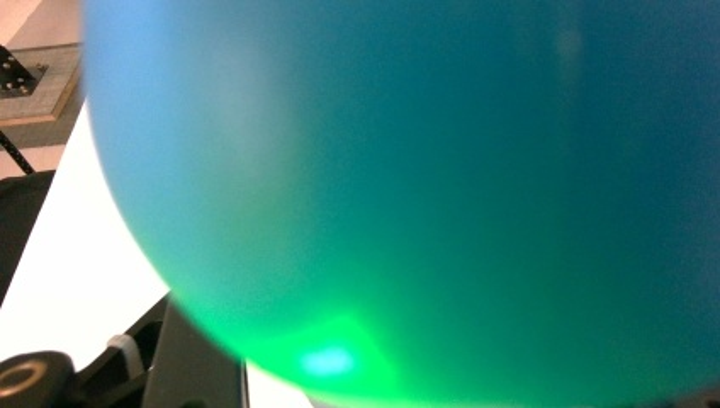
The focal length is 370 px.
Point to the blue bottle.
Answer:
[425, 186]

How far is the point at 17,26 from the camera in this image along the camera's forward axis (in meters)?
1.871

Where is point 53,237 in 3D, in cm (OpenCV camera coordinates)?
(-17.4, 1.9, 20.8)

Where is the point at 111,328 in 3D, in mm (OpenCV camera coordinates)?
(-118, 60, 175)

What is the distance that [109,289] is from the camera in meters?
0.186

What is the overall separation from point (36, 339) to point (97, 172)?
0.344 ft

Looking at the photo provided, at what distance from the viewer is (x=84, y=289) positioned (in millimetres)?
187

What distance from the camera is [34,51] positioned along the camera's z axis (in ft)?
5.457

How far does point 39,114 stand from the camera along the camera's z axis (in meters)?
1.386

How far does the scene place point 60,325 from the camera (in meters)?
0.177

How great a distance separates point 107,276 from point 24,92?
1823 mm

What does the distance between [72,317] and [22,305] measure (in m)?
0.030

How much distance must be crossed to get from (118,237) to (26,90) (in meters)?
1.806

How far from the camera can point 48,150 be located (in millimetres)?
1304

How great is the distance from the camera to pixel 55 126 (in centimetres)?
137.7
